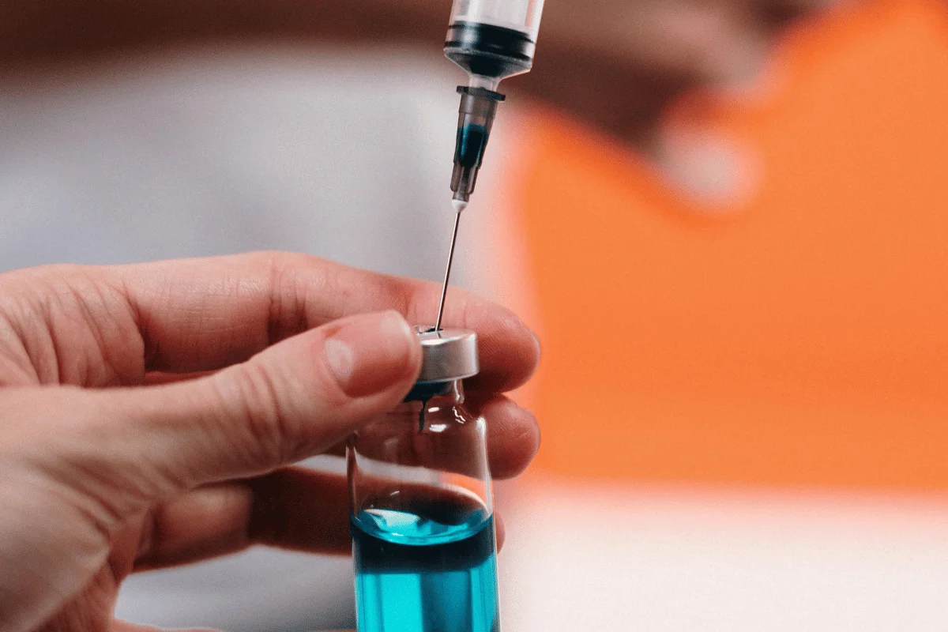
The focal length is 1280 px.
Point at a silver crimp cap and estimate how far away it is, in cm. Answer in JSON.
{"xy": [447, 355], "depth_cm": 19.6}
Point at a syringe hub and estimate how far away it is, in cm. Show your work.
Position in the image: (472, 137)
Edge pixels: (460, 200), (482, 88)
Span in pixels = sqrt((482 - 460)^2 + (200 - 88)^2) = 114 px
Physical span ≈ 1.8 cm
Distance = focal length * physical span / span in pixels = 1280 * 1.8 / 114 = 20.2 cm
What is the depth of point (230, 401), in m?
0.18
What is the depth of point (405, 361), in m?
0.18
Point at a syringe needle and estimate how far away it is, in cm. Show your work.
Position in the image: (449, 265)
Edge pixels: (437, 331), (460, 205)
Span in pixels = sqrt((460 - 437)^2 + (331 - 205)^2) = 128 px
Physical span ≈ 2.1 cm
Distance = focal length * physical span / span in pixels = 1280 * 2.1 / 128 = 21.0 cm
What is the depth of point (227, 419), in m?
0.18
